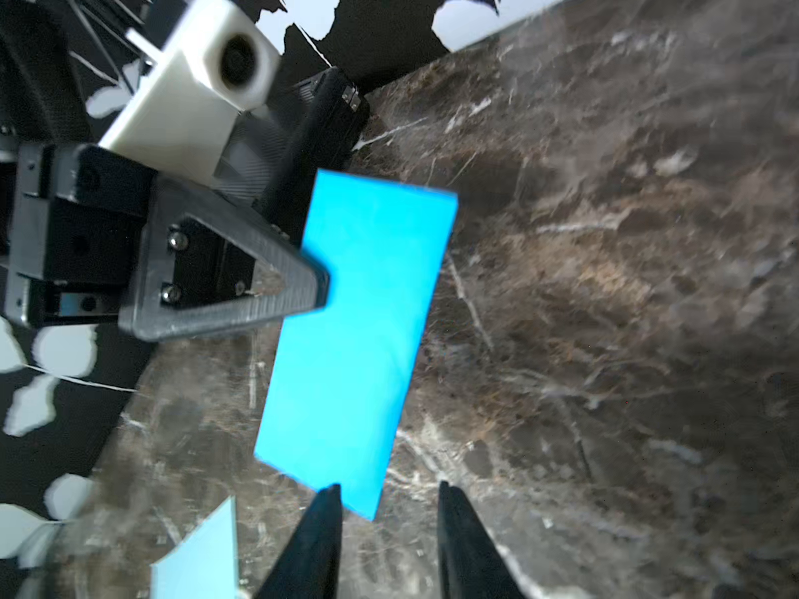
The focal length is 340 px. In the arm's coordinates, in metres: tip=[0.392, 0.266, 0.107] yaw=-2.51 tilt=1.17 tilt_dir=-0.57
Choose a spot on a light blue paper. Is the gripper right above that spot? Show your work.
Light blue paper: at (195, 570)
Going straight down, the gripper lands at: (521, 516)
Offset right in the picture ≈ -0.286 m
Offset up in the picture ≈ -0.032 m
Picture right, in the arm's axes = (cos(yaw), sin(yaw)) = (cos(-2.51), sin(-2.51)) = (-0.807, -0.590)
Picture up, in the arm's axes = (-sin(yaw), cos(yaw)) = (0.590, -0.807)
Move = offset right × picture right + offset up × picture up = -0.286 × (-0.807, -0.590) + (-0.032) × (0.590, -0.807) = (0.212, 0.195) m
Target = tip + move = (0.392, 0.266) + (0.212, 0.195) = (0.604, 0.461) m
Length of the move = √(0.212² + 0.195²) = 0.288 m
Lined up (within 0.02 m)? 0.288 ≥ 0.02, so no
